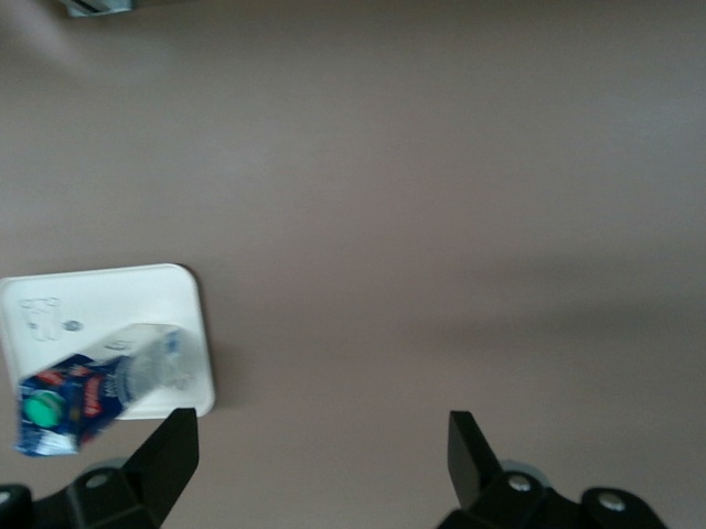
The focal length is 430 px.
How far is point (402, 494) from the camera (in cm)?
59.1
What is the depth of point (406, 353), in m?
0.56
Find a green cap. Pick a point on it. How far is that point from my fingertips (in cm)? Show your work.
Where the fingertips would meet: at (327, 421), depth ≈ 16.4 cm
Green cap: at (42, 407), depth ≈ 40.1 cm
Forward = object depth - fingertip depth = 40.1 - 16.4 = 23.7 cm
Right of the fingertips ≈ -28.6 cm
Down from the fingertips ≈ 7.4 cm
Distance = √(forward² + right² + down²) = √(23.7² + (-28.6)² + 7.4²) = 37.9 cm
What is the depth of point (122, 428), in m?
0.62
